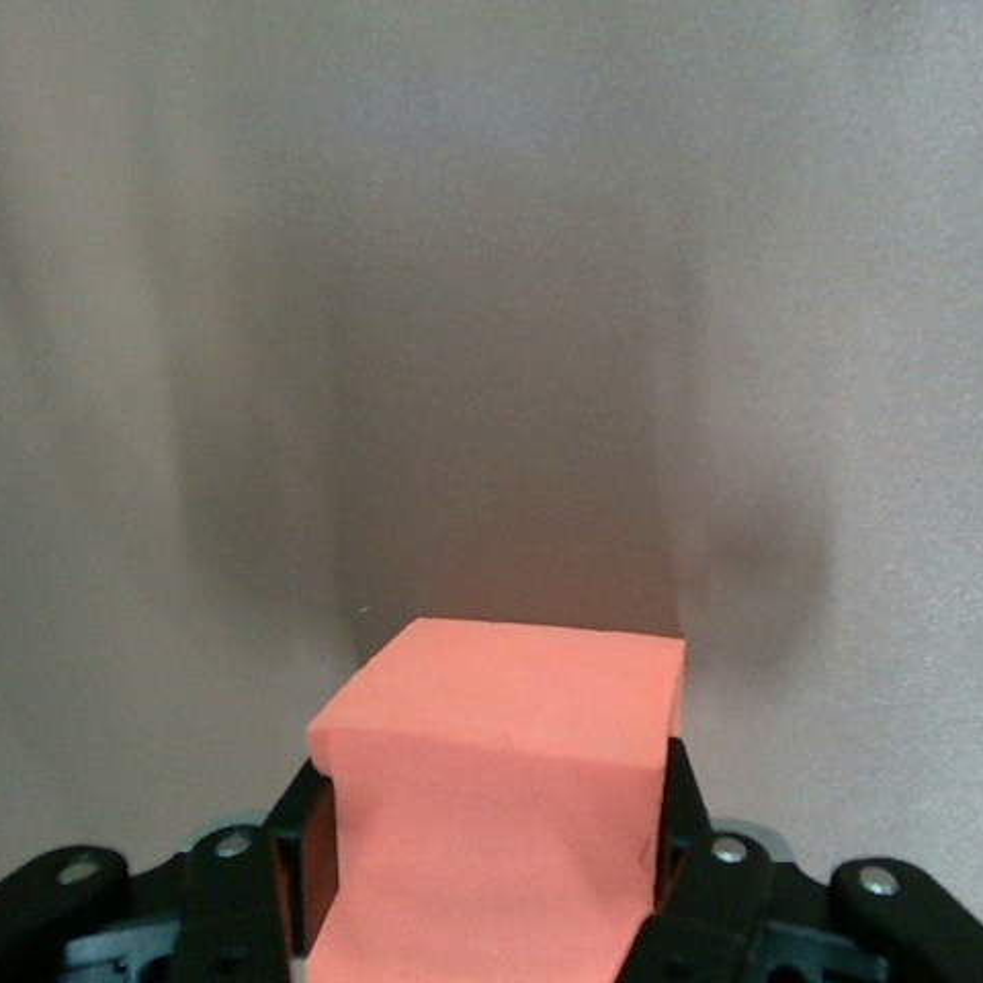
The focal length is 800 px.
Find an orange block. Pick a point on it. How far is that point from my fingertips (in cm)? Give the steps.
Where the fingertips would meet: at (503, 800), depth ≈ 16.4 cm
Orange block: at (490, 752), depth ≈ 12.6 cm
Ahead = object depth − fingertip depth = 12.6 − 16.4 = -3.8 cm
Right of the fingertips ≈ 0.0 cm
Down from the fingertips ≈ -2.2 cm
Total distance = √(ahead² + right² + down²) = √((-3.8)² + 0.0² + (-2.2)²) = 4.4 cm
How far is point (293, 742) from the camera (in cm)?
20.4
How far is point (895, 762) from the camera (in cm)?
16.5
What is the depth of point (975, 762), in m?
0.161
